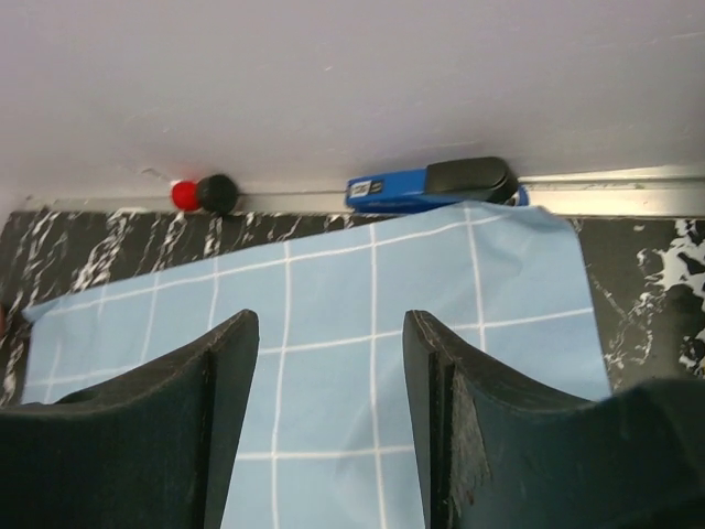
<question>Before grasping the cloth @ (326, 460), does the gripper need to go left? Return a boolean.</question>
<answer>true</answer>
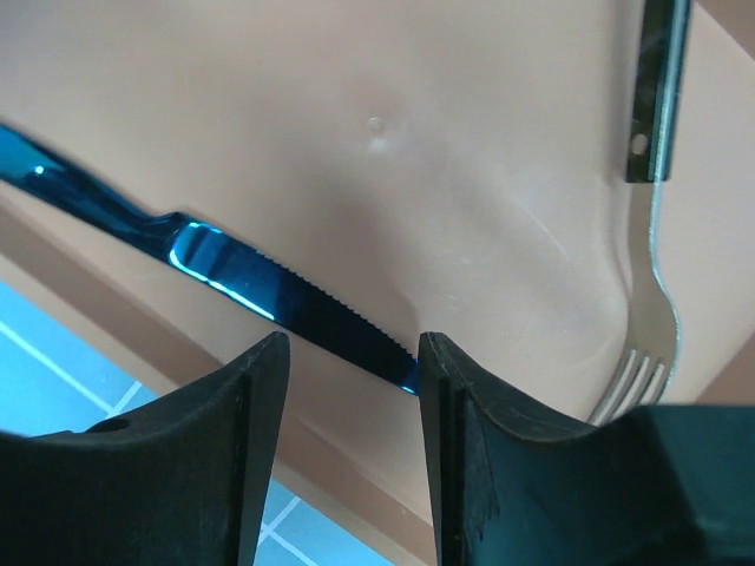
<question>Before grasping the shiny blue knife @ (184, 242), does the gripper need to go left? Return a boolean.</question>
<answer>true</answer>
